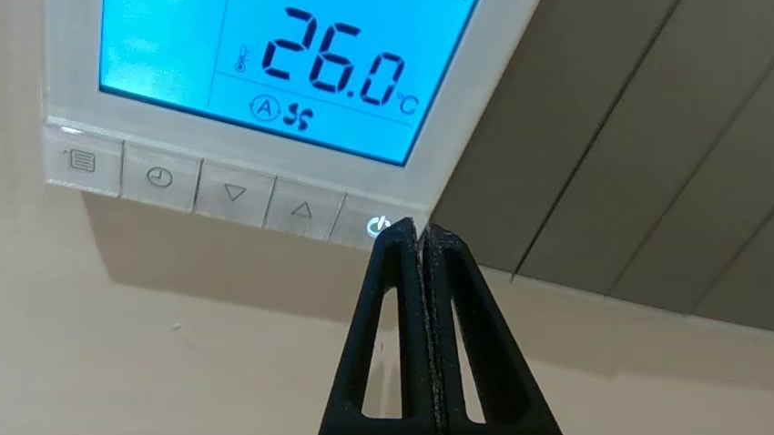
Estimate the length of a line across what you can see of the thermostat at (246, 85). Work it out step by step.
Actual size ≈ 8.9 cm
Opposite edges: (45, 85), (494, 85)
Size in the image = 494 − 45 = 449 px
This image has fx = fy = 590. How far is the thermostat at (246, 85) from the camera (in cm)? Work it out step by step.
Depth = focal length × actual size / size in the image = 590 × 8.9 / 449 = 11.7 cm
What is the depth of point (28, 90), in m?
0.132
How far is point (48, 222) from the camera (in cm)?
15.5
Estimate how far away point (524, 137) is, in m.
0.134
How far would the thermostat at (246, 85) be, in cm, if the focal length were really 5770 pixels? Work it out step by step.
Depth = focal length × actual size / size in the image = 5770 × 8.9 / 449 = 114.4 cm
